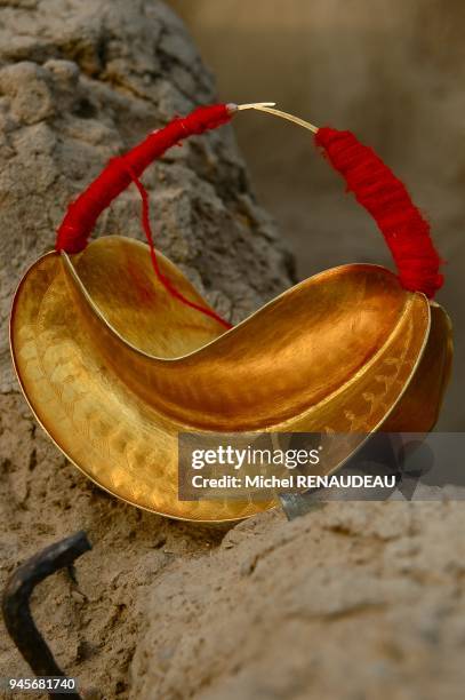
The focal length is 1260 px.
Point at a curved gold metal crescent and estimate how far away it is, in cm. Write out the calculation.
Position in the image: (206, 371)
Opposite edges: (17, 371), (449, 357)
Apparent size = sqrt((449 - 17)^2 + (371 - 357)^2) = 432 px
Real size ≈ 9.8 cm
Distance from the camera = focal length * real size / apparent size = 1260 * 9.8 / 432 = 28.6 cm
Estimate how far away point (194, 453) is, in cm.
28.2
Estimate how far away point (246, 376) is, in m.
0.284
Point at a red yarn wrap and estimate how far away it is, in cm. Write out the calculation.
Position in the image: (130, 173)
Opposite edges: (80, 251), (215, 104)
Apparent size = sqrt((215 - 80)^2 + (251 - 104)^2) = 200 px
Real size ≈ 4.7 cm
Distance from the camera = focal length * real size / apparent size = 1260 * 4.7 / 200 = 29.6 cm
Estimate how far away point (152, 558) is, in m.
0.277
